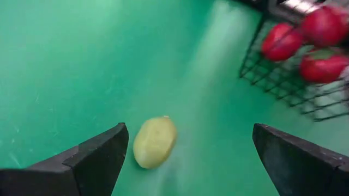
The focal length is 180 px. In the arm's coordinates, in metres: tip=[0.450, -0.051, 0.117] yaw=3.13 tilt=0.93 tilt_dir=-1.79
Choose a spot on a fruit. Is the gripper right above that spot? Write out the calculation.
Fruit: pixel (155, 141)
Going straight down, the gripper lands at: (164, 160)
Error right in the image ~ -0.011 m
Error up in the image ~ 0.016 m
Image right, in the arm's axes = (cos(yaw), sin(yaw)) = (cos(3.13), sin(3.13)) = (-1.000, 0.012)
Image up, in the arm's axes = (-sin(yaw), cos(yaw)) = (-0.012, -1.000)
Move = error right * image right + error up * image up = -0.011 * (-1.000, 0.012) + 0.016 * (-0.012, -1.000) = (0.011, -0.016) m
New position = tip + move = (0.450, -0.051) + (0.011, -0.016) = (0.461, -0.067) m
Distance to move = sqrt(0.011**2 + (-0.016)**2) = 0.019 m
Lined up (within 0.02 m)? 0.019 < 0.02, so yes
